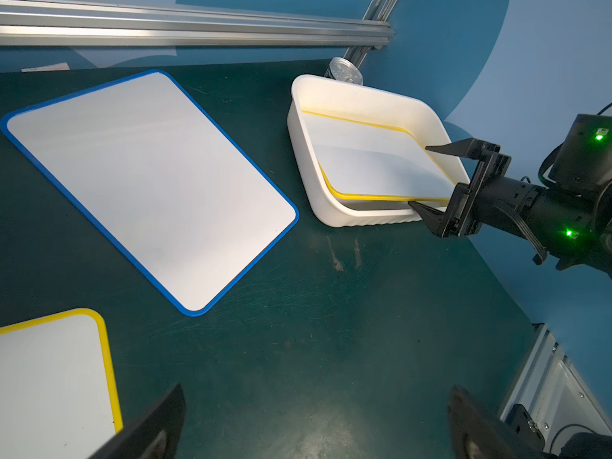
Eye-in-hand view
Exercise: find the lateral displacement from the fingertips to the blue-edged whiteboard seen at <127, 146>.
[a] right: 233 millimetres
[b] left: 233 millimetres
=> [b]
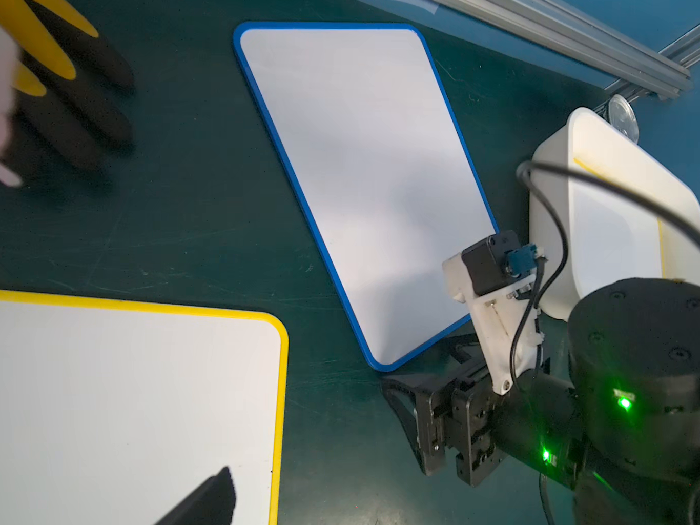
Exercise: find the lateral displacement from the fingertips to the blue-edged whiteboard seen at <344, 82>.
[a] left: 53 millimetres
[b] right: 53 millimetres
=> [a]
